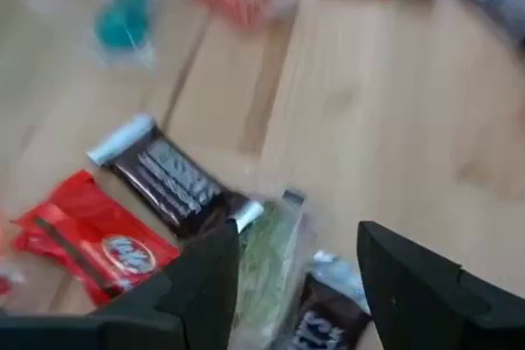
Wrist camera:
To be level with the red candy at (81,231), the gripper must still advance 0.02 metres.
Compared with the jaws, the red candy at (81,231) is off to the left.
